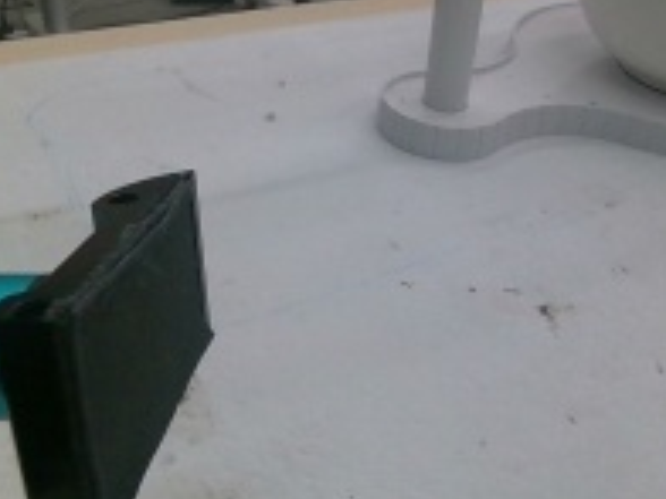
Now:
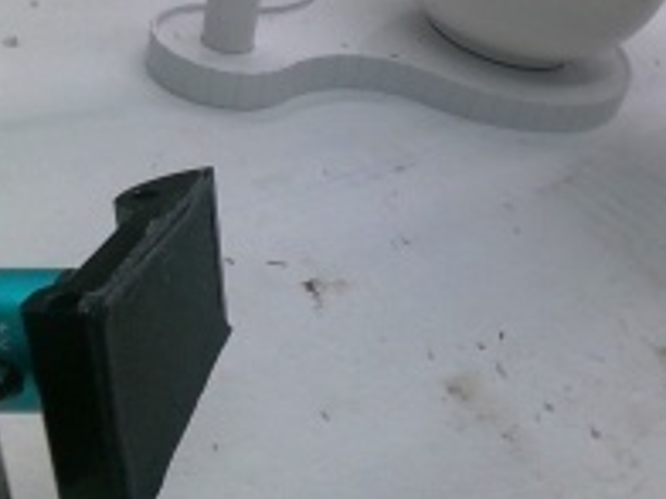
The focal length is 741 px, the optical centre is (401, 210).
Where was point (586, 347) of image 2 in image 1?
out of view
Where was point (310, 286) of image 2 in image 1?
[544, 310]
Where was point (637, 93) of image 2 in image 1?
out of view
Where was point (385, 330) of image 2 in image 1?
[615, 348]
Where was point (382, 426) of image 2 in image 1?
[623, 430]
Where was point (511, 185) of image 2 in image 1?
out of view
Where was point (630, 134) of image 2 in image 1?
out of view
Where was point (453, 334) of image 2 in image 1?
out of view
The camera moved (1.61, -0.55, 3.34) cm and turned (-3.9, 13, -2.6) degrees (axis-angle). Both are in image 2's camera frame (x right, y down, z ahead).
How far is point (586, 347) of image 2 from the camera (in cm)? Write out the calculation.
In image 1: out of view, so can't triangulate
Estimated depth: about 22.9 cm
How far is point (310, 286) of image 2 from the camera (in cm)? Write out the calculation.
In image 1: (544, 310)
Lens distortion: small
With the camera's turn undone = (544, 310) rotated by (3.9, -13, 2.6) degrees = (370, 260)
Shift in x = 370 - 310 = 60 px
Pixels from centre = 370 - 401 = -31 px
Depth = (focal length * move right - pixels from centre * move ahead) / shift = (741 * 1.61 - (-31) * 3.34) / 60 = (1193.01 - (-103.54)) / 60 = 1296.55 / 60 = 21.6 cm
